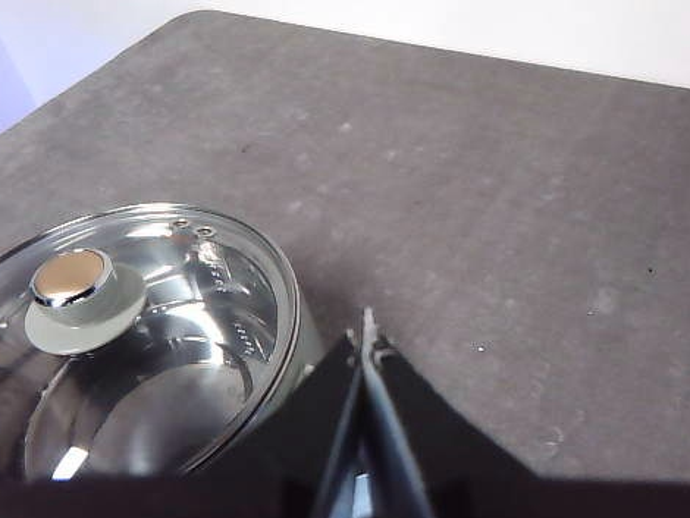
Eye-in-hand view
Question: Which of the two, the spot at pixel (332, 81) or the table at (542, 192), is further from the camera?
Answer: The spot at pixel (332, 81).

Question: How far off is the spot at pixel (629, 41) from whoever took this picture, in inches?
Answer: 29.0 in.

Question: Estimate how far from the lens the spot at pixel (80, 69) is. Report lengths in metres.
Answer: 1.391 m.

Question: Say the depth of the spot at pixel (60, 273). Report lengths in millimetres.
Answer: 383 mm.

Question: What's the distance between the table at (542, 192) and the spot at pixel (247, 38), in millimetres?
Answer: 540 mm.

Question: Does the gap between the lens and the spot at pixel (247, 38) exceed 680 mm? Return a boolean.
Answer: True

